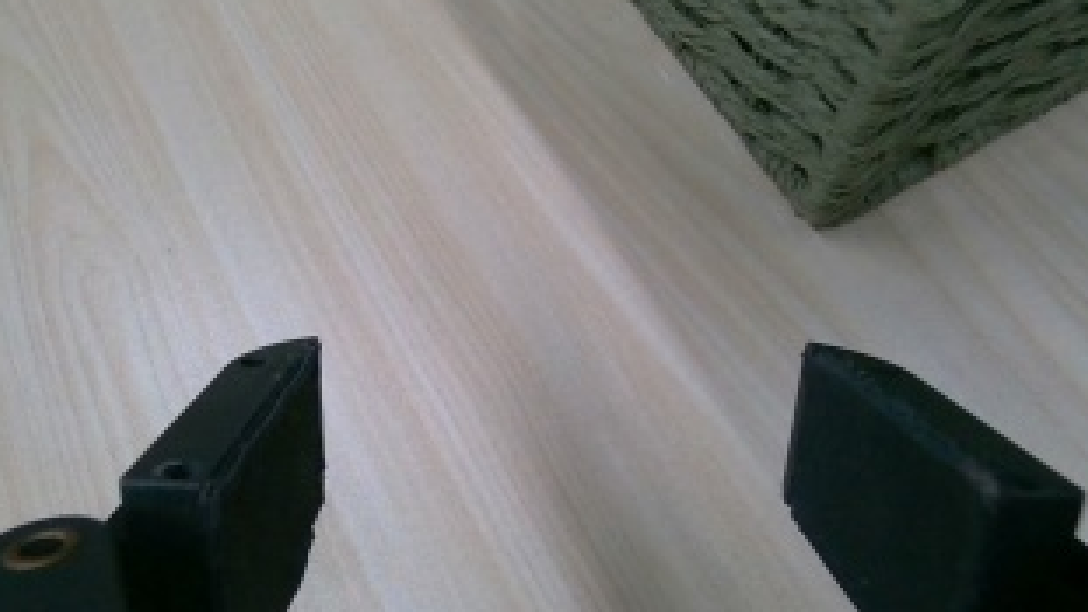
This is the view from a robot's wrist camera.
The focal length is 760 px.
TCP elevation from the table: 6.5 cm
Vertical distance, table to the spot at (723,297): 0.0 cm
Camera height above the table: 17.3 cm
